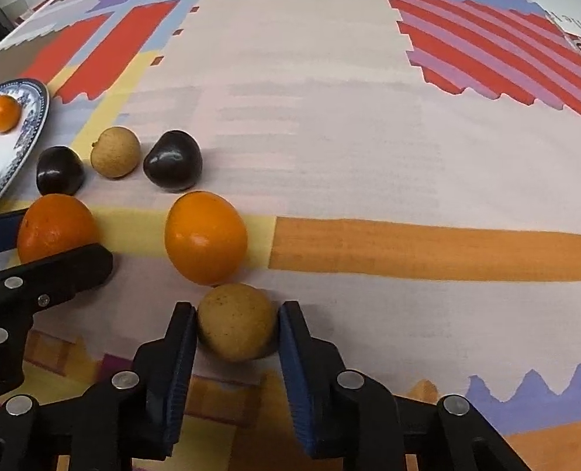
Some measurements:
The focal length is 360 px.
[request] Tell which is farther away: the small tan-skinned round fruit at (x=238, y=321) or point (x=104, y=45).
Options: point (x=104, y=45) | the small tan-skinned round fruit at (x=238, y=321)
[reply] point (x=104, y=45)
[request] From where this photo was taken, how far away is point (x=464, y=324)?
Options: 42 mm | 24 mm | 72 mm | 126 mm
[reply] 126 mm
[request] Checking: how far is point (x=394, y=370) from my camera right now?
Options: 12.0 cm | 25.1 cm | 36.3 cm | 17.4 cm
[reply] 12.0 cm
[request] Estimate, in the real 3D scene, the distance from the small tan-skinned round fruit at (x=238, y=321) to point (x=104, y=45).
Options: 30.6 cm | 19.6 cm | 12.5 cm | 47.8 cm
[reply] 30.6 cm
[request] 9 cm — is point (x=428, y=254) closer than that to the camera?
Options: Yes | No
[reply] No
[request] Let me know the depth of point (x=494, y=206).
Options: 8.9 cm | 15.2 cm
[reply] 15.2 cm
